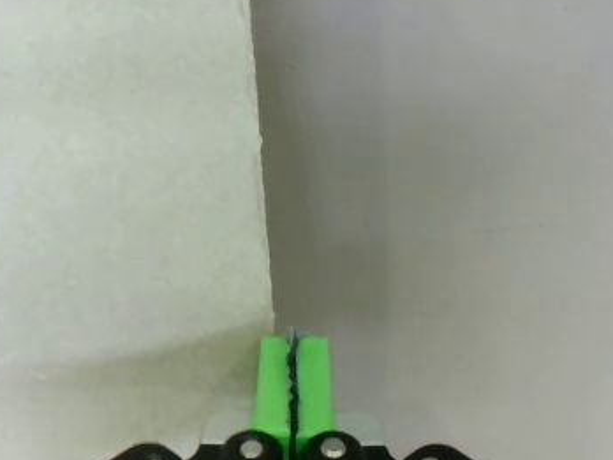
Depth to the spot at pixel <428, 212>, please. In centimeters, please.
Somewhere near 19.6 centimeters.
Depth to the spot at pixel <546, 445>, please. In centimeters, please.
Estimated at 22.3 centimeters.
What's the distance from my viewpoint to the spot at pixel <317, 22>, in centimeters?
17.8 centimeters, roughly.
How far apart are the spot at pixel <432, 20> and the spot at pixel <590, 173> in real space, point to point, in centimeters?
Approximately 6.9 centimeters.
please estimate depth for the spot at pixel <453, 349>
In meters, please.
Roughly 0.211 meters.
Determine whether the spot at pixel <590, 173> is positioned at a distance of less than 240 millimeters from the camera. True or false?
True.
